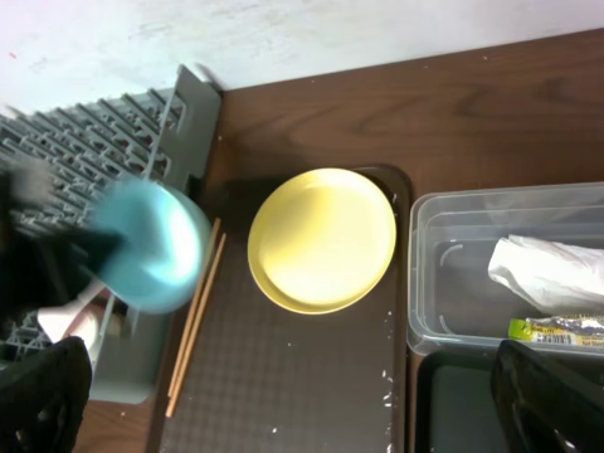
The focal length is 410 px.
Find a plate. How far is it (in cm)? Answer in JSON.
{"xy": [321, 240], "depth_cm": 50.8}
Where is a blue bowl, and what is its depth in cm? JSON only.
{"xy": [145, 212], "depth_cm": 41.3}
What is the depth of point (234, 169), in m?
0.611
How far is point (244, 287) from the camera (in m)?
0.525
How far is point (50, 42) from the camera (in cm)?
63.9
